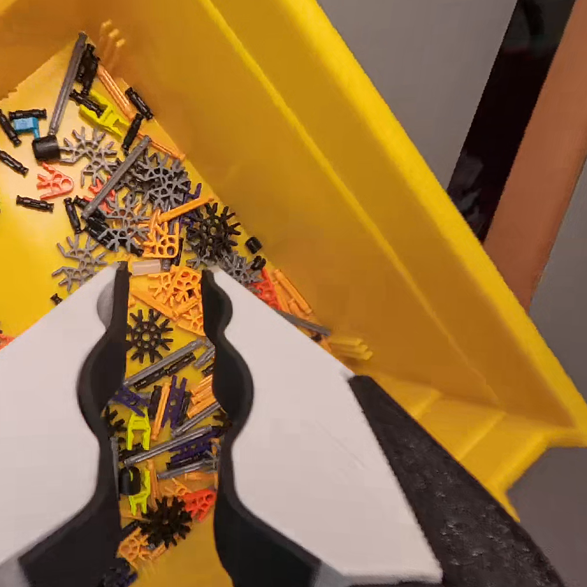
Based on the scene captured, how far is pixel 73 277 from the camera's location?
0.19 meters

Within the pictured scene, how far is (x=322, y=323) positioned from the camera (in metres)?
0.24

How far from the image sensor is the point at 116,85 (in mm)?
197

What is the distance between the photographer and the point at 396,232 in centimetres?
15.8

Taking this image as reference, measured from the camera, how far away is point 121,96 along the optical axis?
0.20m

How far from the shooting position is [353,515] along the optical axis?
7.3cm

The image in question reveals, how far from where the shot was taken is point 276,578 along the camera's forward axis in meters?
0.07

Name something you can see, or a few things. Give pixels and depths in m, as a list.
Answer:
- yellow bin (320,33): 0.127 m

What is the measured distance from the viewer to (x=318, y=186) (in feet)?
0.55
